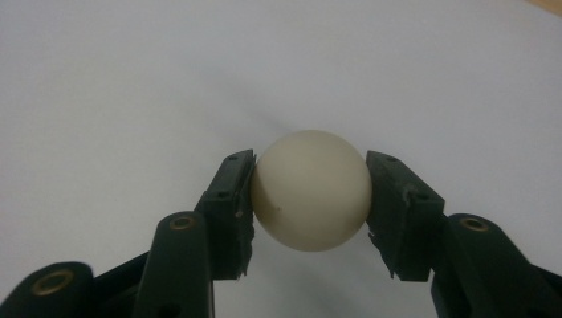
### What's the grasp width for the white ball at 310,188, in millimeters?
39 mm

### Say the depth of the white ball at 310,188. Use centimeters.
8.4 cm

